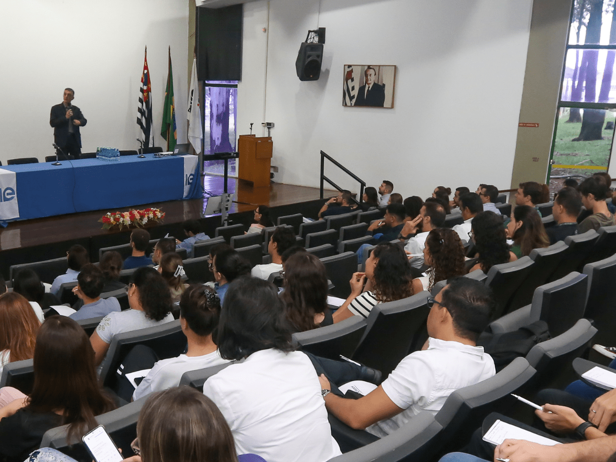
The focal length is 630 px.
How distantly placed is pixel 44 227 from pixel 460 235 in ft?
17.5

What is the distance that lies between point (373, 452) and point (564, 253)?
9.41 feet

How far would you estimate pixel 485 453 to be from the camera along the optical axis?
1.89 metres

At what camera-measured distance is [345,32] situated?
37.0 ft

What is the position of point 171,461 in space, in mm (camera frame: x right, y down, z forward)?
(-305, 515, 1405)

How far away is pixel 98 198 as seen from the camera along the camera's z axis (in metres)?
9.08

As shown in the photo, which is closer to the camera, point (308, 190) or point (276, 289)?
point (276, 289)

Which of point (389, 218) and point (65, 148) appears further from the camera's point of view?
point (65, 148)

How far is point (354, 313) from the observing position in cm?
326

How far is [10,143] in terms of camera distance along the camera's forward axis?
414 inches

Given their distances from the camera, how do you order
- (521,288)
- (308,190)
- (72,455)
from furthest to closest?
1. (308,190)
2. (521,288)
3. (72,455)

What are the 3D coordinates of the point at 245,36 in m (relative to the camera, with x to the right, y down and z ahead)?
(-1.25, -3.87, 12.52)

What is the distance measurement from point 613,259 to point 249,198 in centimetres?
760

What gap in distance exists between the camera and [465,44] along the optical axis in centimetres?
1007

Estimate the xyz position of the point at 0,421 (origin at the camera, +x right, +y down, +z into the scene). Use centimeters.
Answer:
(-108, 67, 220)

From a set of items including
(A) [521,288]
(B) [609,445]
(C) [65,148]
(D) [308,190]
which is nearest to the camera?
(B) [609,445]

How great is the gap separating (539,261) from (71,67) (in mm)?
9548

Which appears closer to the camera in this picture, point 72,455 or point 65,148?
point 72,455

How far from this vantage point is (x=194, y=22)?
12.1 m

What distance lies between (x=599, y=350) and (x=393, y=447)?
1766mm

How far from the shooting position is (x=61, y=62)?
10884mm

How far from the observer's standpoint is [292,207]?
32.9 feet

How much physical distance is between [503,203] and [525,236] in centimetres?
342
